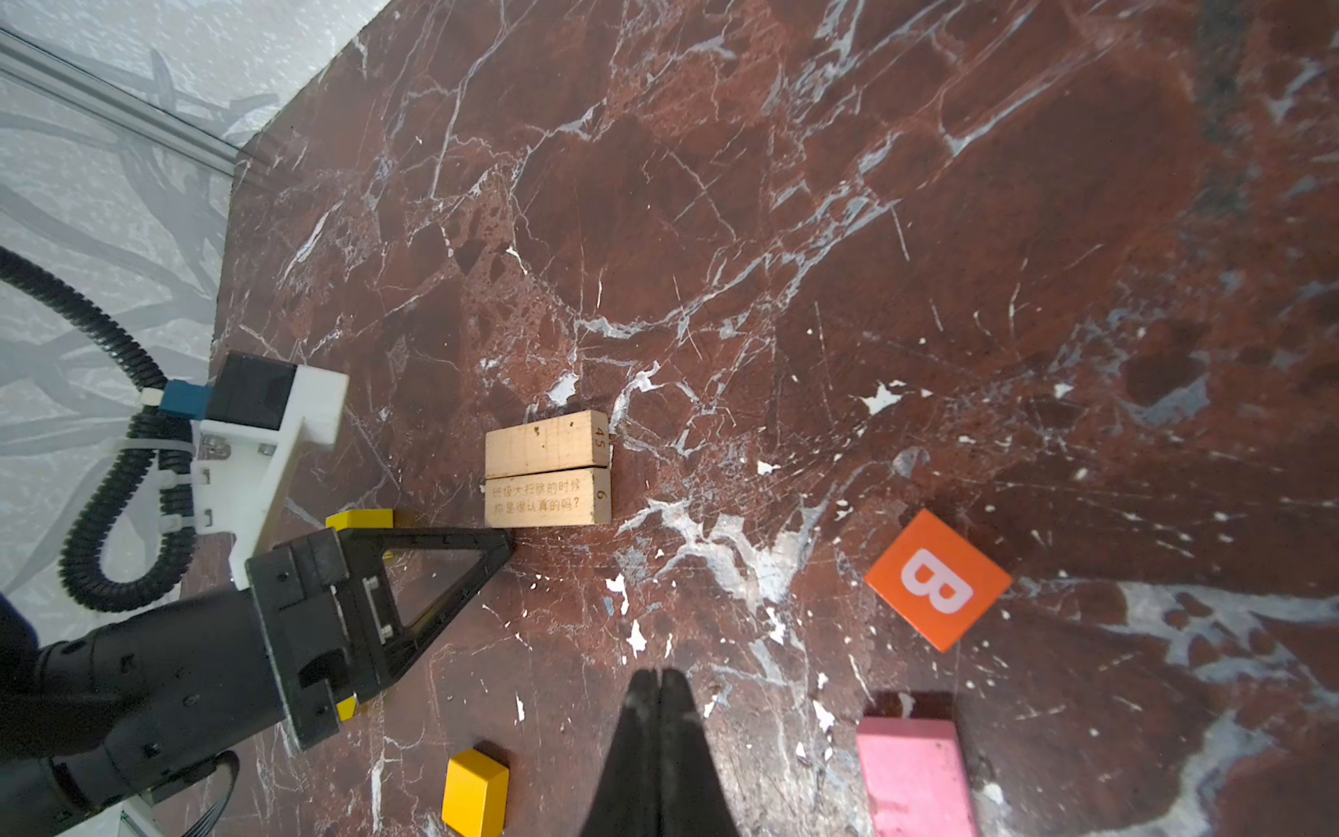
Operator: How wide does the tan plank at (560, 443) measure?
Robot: Roughly 2.4cm.
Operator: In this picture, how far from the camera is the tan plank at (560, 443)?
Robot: Close to 23.7cm.
